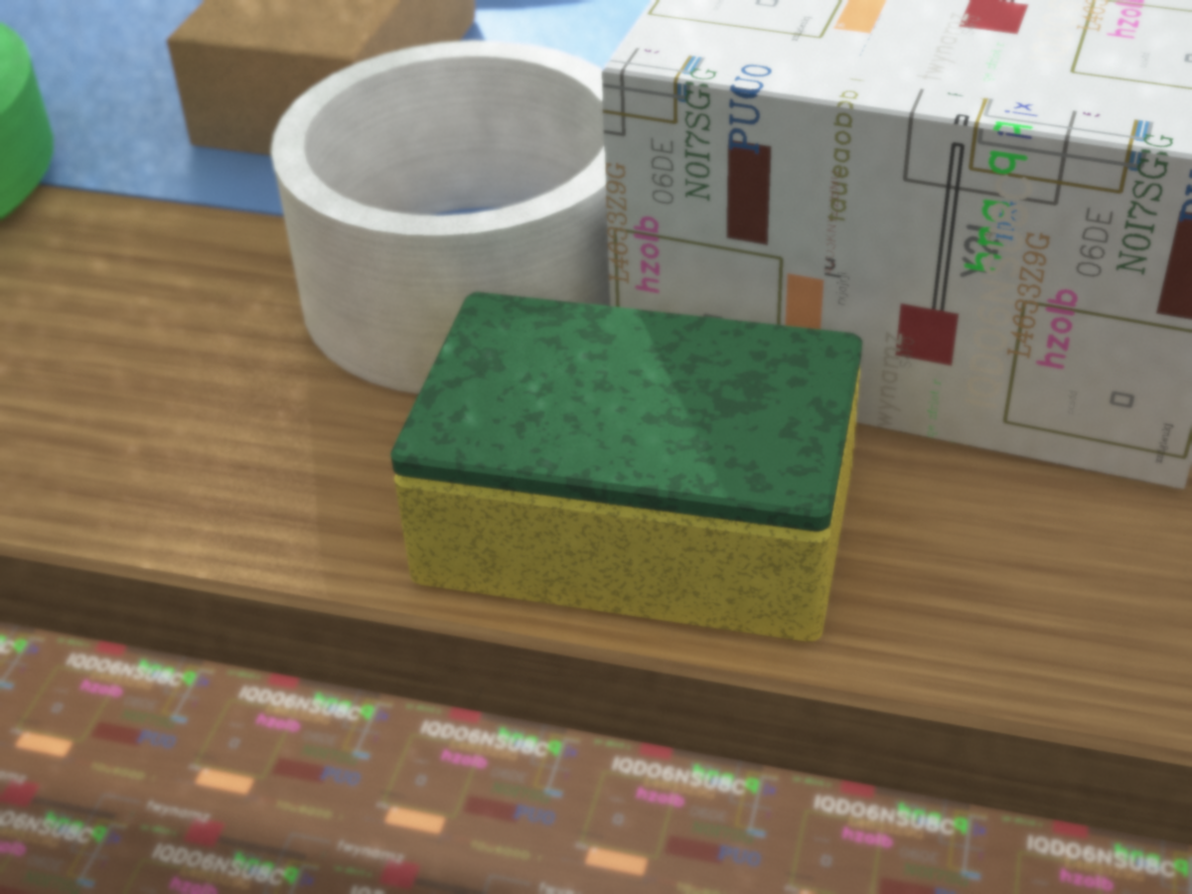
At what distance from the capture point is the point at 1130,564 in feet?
1.179

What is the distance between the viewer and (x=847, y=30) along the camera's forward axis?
1.196 feet

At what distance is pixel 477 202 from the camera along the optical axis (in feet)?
1.542

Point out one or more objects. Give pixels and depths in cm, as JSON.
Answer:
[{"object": "sponge", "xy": [632, 463], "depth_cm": 33.2}]

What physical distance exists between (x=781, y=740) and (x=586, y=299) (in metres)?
0.120

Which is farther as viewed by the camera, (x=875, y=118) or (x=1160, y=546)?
(x=1160, y=546)

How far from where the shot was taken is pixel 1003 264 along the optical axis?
352mm

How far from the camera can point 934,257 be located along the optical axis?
35.7 centimetres

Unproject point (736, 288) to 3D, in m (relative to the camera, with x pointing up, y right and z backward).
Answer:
(0.037, 0.032, -0.382)

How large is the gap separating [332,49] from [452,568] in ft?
0.607

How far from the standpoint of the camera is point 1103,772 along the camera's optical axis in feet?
1.079

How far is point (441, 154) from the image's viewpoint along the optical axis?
0.458m

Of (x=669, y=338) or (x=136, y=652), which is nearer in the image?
(x=669, y=338)

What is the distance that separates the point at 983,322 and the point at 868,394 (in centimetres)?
3.6

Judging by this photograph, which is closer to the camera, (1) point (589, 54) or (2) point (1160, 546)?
(2) point (1160, 546)

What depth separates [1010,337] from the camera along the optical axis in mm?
363

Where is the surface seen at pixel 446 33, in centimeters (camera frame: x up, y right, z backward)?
(13.3, -4.8, -53.1)

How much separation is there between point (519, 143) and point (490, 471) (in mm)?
151
